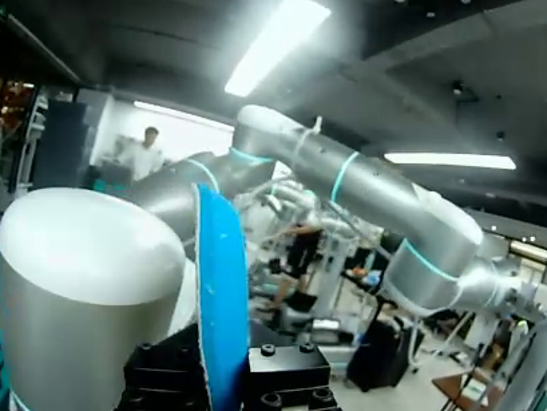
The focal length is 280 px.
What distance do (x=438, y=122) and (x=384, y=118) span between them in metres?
0.92

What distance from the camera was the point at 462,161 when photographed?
10.947 feet

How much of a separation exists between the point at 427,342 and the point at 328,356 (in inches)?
90.32

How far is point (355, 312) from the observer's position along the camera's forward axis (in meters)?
2.48

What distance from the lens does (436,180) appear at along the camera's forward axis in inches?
207.19

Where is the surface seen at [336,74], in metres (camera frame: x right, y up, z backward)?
(0.702, 1.367, -2.713)

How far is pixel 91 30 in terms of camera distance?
283.0 centimetres

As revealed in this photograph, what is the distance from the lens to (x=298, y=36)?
1622 millimetres

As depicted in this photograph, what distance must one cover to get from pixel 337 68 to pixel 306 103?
4.222ft

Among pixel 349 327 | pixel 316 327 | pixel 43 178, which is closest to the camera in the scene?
pixel 43 178

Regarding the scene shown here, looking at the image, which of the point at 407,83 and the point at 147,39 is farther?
the point at 147,39

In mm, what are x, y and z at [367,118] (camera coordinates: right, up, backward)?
(1428, 1286, -3941)

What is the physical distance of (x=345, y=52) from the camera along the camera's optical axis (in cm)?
246.5

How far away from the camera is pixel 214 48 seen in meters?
3.20

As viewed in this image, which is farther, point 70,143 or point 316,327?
point 316,327

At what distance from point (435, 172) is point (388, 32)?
3.78m

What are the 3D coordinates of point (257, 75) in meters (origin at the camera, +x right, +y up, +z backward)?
(-0.109, 1.166, -2.361)

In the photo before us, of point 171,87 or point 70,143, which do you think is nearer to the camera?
point 70,143

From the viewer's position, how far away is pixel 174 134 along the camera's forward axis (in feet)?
14.39

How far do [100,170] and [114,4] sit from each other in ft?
7.66

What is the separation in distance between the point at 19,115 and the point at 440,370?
20.571 feet

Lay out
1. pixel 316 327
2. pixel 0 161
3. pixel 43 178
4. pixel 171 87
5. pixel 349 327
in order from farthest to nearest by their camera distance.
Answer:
pixel 171 87 → pixel 0 161 → pixel 349 327 → pixel 316 327 → pixel 43 178

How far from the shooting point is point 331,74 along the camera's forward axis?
2.78 meters
